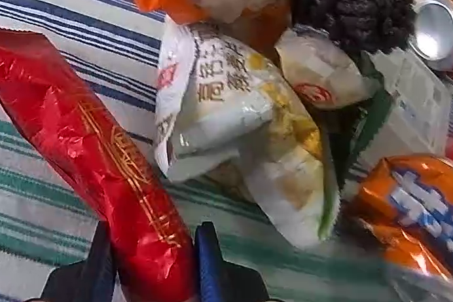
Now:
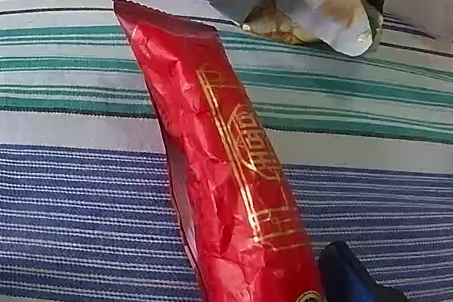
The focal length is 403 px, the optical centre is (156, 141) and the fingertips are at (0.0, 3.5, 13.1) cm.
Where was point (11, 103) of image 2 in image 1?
out of view
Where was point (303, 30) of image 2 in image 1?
[250, 193]
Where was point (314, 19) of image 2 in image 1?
[266, 189]
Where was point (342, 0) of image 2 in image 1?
[302, 180]
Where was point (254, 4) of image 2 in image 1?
[203, 170]
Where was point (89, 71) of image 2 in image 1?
[9, 192]
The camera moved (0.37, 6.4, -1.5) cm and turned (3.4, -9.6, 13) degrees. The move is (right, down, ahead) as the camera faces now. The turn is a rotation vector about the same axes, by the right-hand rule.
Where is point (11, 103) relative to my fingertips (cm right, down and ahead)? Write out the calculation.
In image 1: out of view, so can't triangulate
Estimated depth ~ 14.9 cm
Right of the camera ~ -5.6 cm
Down from the camera ~ -1.5 cm
From the fingertips = (right, down, depth) - fingertips = (-5.6, -1.5, 14.9) - (0.0, 3.5, 13.1) = (-5.6, -5.0, 1.8) cm
Would the fingertips close on that exact spot? no
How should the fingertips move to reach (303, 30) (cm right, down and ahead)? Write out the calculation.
In image 1: (250, 193)
Lens distortion: significant, but it mostly cancels in the depth
Without the rotation = (250, 193) rotated by (-3.4, 9.6, -13) degrees = (338, 189)
Disparity in y = 189 - 30 = 159 px
Pixels from centre = 189 - 141 = 48 px
Depth = (focal length * move down - pixels from centre * move ahead) / disparity = (403 * 6.4 - 48 * (-1.5)) / 159 = (2579.2 - (-72)) / 159 = 2651.2 / 159 = 16.7 cm
Right of the camera ~ 6.6 cm
Down from the camera ~ -4.9 cm
From the fingertips = (right, down, depth) - fingertips = (6.6, -4.9, 16.7) - (0.0, 3.5, 13.1) = (6.6, -8.4, 3.6) cm
Would the fingertips close on that exact spot? no
